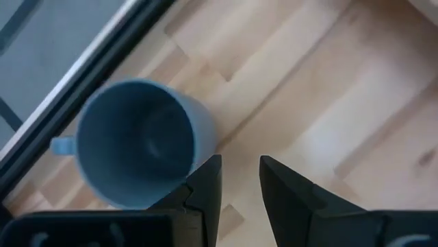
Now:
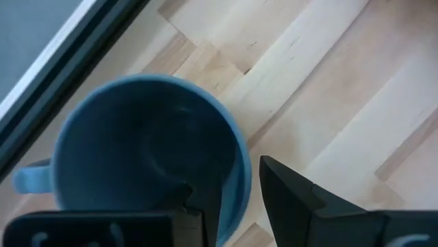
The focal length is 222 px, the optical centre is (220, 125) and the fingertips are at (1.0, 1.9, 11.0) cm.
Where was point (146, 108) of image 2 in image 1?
[144, 105]
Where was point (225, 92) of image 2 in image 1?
[209, 95]
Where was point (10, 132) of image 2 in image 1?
[44, 125]
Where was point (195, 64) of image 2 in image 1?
[188, 72]
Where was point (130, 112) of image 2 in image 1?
[131, 107]
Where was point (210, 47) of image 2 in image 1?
[201, 60]
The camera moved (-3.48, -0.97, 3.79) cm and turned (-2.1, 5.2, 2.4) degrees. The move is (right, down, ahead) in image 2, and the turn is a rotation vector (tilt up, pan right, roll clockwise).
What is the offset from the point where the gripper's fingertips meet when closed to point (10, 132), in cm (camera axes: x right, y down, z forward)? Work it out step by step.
Same point in image 1: (44, 125)
Lens distortion: small, but there's too little parallax to triangulate reliably
Depth by eye ~ 17.8 cm
Right of the camera ~ -17.1 cm
Down from the camera ~ 0.5 cm
Offset = (right, down, depth) - fingertips = (-17.1, 0.5, 17.8) - (1.0, 1.9, 11.0) = (-18.1, -1.4, 6.8) cm
Between the fingers? no
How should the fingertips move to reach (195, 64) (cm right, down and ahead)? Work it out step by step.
Same point in image 1: (188, 72)
Lens distortion: small
Corrected for the turn = (188, 72) rotated by (2.1, -5.2, -2.4) degrees = (164, 64)
Parallax in x = 164 - 195 = -31 px
Pixels from centre = 164 - 220 = -56 px
Depth = (focal length * move right - pixels from centre * move ahead) / parallax = (222 * (-3.48) - (-56) * 3.79) / (-31) = (-772.56 - (-212.24)) / (-31) = -560.32 / (-31) = 18.1 cm
Right of the camera = (x - centre x) * depth / focal length = (195 - 220) * 18.1 / 222 = -2.0 cm
Down from the camera = (y - centre y) * depth / focal length = (64 - 125) * 18.1 / 222 = -5.0 cm
Offset = (right, down, depth) - fingertips = (-2.0, -5.0, 18.1) - (1.0, 1.9, 11.0) = (-3.0, -6.9, 7.1) cm
Between the fingers? no
